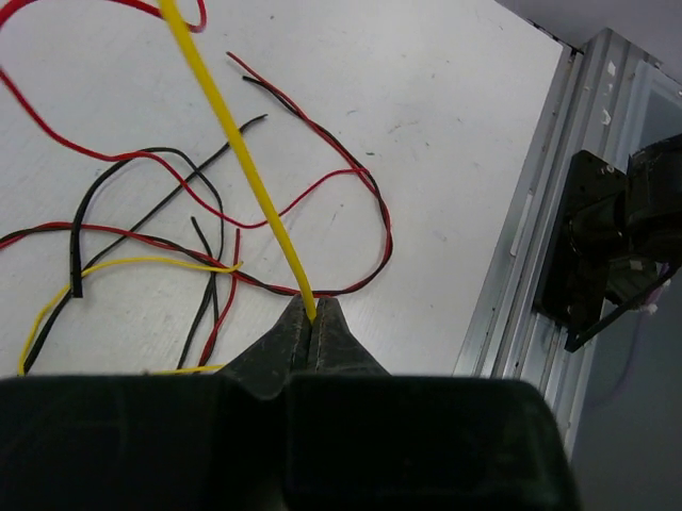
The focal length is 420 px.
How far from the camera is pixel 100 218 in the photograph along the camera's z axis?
32.2 centimetres

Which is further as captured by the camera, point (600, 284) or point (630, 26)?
point (630, 26)

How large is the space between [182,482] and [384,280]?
1.129 ft

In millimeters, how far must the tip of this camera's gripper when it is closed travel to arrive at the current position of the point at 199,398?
113

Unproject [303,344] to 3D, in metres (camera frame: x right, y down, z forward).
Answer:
(-0.007, 0.020, 0.100)

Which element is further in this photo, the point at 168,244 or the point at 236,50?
the point at 236,50

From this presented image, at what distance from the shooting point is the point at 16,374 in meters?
0.284

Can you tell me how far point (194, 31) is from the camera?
38.0 cm

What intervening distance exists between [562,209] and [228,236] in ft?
1.122

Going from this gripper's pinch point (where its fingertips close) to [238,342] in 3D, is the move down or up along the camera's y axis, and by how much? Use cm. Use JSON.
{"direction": "down", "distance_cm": 4.8}

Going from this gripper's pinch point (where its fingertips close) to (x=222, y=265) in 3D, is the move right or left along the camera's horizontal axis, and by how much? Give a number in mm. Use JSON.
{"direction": "left", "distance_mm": 82}

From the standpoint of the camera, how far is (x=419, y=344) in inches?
14.43

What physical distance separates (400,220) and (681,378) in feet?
1.155

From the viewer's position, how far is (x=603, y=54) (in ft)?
1.712

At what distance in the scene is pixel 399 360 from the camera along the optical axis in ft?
1.176

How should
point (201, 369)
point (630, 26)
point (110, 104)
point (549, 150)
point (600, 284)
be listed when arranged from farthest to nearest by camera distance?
1. point (630, 26)
2. point (549, 150)
3. point (600, 284)
4. point (110, 104)
5. point (201, 369)

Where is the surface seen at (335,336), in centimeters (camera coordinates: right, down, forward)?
(0.1, 1.9, 10.4)

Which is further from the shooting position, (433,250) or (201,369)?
(433,250)

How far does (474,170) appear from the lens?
0.426 m

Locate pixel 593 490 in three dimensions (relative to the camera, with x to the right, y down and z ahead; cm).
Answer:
(24.1, 21.4, 38.3)

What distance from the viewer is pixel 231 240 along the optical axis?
0.345 meters

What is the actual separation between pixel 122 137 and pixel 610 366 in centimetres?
50.6

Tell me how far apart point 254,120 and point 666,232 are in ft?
1.139

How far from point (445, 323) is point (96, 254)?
29.5 cm

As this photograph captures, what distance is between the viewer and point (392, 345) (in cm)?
36.0

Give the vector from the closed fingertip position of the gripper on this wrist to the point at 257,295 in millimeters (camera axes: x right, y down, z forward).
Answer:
(-56, 12, 191)

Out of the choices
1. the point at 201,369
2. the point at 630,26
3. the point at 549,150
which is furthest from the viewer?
the point at 630,26
